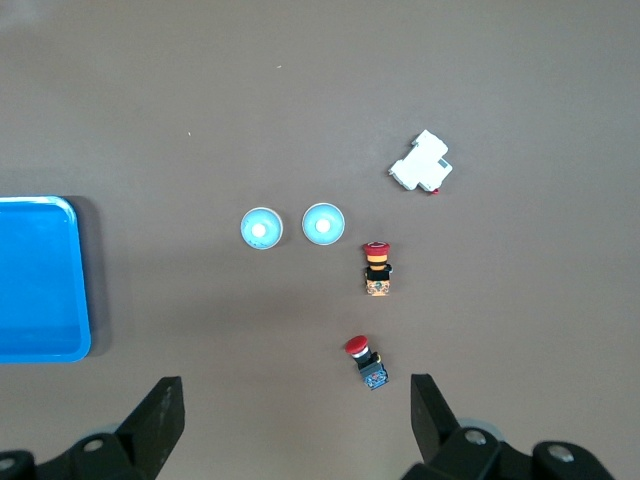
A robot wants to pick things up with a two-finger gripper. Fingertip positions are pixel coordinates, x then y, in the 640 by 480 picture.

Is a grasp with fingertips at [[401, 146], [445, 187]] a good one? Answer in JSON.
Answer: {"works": true}

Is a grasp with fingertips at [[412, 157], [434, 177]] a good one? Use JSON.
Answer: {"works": false, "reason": "too_narrow"}

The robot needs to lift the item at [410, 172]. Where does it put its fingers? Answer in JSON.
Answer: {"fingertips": [[401, 148], [443, 186]]}

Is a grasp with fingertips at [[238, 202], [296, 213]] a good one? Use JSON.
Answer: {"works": false, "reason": "slips"}

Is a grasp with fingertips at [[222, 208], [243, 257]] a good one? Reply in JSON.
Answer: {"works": false, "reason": "misses"}

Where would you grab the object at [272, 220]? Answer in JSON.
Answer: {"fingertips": [[250, 204], [275, 251]]}

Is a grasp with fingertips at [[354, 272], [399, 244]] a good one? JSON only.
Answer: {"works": true}

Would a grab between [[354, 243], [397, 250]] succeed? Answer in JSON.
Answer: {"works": true}

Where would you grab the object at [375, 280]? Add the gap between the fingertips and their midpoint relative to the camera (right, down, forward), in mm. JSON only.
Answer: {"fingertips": [[359, 268], [397, 267]], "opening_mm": 57, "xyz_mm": [85, 40, 591]}

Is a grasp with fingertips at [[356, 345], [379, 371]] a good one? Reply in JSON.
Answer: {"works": false, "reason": "too_narrow"}

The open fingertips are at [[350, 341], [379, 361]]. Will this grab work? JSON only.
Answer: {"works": false, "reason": "too_narrow"}

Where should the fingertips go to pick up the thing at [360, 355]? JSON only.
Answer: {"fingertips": [[352, 367], [383, 350]]}

